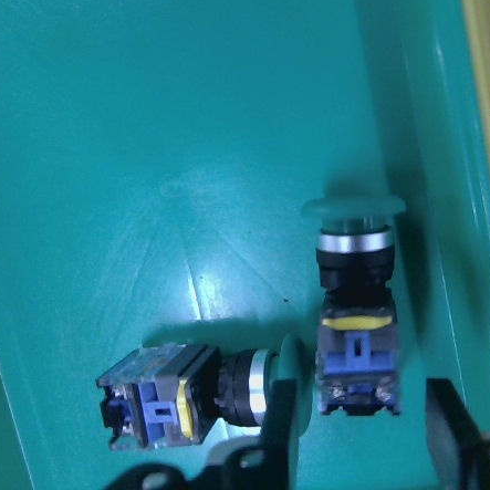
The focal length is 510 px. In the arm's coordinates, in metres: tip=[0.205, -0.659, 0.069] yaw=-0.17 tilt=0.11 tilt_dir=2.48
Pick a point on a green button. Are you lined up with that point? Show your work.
Green button: at (354, 314)
Going straight down, the gripper lands at: (363, 382)
Gap right in the image ≈ -0.003 m
Gap up in the image ≈ 0.025 m
Image right, in the arm's axes = (cos(yaw), sin(yaw)) = (cos(-0.17), sin(-0.17)) = (0.986, -0.169)
Image up, in the arm's axes = (-sin(yaw), cos(yaw)) = (0.169, 0.986)
Move = gap right × image right + gap up × image up = -0.003 × (0.986, -0.169) + 0.025 × (0.169, 0.986) = (0.001, 0.025) m
Target = tip + move = (0.205, -0.659) + (0.001, 0.025) = (0.206, -0.634) m
Length of the move = √(0.001² + 0.025²) = 0.025 m
Lined up (within 0.02 m)? 0.025 ≥ 0.02, so no
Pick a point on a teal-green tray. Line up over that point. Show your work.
Teal-green tray: at (133, 91)
Going straight down, the gripper lands at: (363, 382)
Gap right in the image ≈ -0.096 m
Gap up in the image ≈ 0.112 m
Image right, in the arm's axes = (cos(yaw), sin(yaw)) = (cos(-0.17), sin(-0.17)) = (0.986, -0.169)
Image up, in the arm's axes = (-sin(yaw), cos(yaw)) = (0.169, 0.986)
Move = gap right × image right + gap up × image up = -0.096 × (0.986, -0.169) + 0.112 × (0.169, 0.986) = (-0.076, 0.127) m
Target = tip + move = (0.205, -0.659) + (-0.076, 0.127) = (0.129, -0.532) m
Length of the move = √((-0.076)² + 0.127²) = 0.148 m
Lined up already (within 0.02 m)? 0.148 ≥ 0.02, so no
